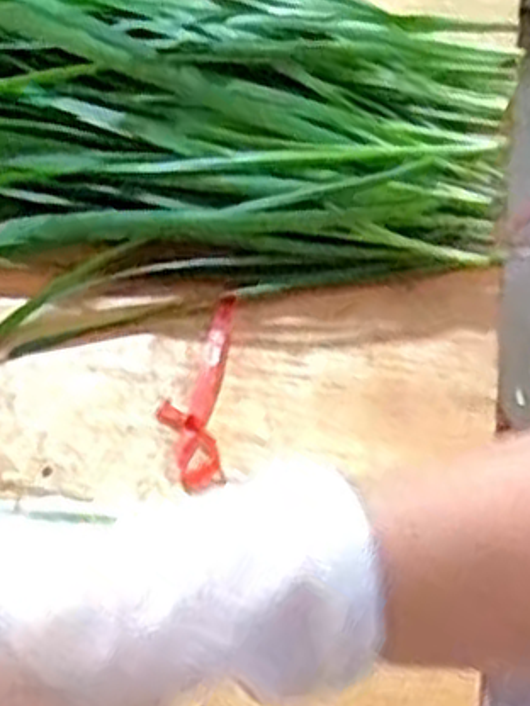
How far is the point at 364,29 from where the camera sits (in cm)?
51.6

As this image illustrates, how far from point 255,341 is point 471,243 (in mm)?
100

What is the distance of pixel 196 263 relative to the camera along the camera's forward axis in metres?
0.49

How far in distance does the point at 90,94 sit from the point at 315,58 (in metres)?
0.10

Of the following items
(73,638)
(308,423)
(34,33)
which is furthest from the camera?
(34,33)

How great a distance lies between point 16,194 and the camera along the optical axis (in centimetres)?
49.6

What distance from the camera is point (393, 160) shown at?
480 millimetres

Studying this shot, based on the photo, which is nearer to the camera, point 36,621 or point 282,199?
point 36,621

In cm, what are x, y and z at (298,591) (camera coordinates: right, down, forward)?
(0.8, 5.5, 27.8)

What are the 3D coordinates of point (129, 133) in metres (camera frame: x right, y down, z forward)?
(-0.058, -0.094, 0.491)

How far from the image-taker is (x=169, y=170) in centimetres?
48.4

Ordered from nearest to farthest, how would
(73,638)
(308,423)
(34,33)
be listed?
(73,638)
(308,423)
(34,33)

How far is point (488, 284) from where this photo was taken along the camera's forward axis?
1.597ft

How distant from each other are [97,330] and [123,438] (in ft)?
0.17

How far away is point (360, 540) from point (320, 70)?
10.68 inches

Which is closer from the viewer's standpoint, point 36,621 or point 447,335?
point 36,621

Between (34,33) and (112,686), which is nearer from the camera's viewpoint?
(112,686)

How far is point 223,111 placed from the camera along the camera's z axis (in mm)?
486

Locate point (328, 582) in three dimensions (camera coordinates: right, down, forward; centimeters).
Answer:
(1.5, 5.3, 28.1)

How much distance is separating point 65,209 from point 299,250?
4.03 inches

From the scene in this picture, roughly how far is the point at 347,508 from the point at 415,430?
0.548 ft

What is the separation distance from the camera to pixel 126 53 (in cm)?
49.1

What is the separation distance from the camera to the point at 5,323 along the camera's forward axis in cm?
48.4
